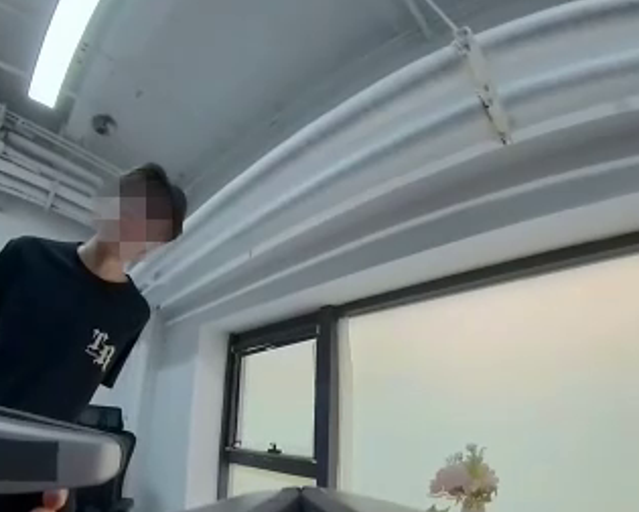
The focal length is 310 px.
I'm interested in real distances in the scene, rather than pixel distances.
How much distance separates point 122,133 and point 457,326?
283.9 centimetres

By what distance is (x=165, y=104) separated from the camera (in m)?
2.190

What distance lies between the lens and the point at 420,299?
149.8 cm

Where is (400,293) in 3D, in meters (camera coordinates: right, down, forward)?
(0.416, 0.182, 1.542)

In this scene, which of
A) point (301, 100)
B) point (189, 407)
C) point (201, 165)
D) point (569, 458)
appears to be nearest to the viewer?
point (569, 458)

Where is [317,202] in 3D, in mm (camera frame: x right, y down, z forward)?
(-8, -224, 1303)

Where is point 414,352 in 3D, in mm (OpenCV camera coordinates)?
(474, 455, 1414)

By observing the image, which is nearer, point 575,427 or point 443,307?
point 575,427

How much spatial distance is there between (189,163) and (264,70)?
1115mm

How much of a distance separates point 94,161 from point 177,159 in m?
0.773

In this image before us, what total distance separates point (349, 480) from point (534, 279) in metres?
1.323

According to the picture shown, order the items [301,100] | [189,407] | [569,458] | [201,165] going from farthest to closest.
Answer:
1. [201,165]
2. [301,100]
3. [189,407]
4. [569,458]

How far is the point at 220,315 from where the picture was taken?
200.6 cm

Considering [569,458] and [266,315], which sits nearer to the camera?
[569,458]

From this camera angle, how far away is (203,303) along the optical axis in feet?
7.174

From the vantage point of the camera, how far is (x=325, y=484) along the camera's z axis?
123.6 centimetres

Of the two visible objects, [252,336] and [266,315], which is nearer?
[266,315]

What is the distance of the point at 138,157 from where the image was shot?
2.574 metres

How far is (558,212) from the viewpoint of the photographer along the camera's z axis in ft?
3.147

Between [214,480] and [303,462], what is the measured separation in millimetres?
816

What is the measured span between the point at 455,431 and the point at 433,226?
2.892ft

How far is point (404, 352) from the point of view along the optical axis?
1445mm

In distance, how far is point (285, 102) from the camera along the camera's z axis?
7.462 ft
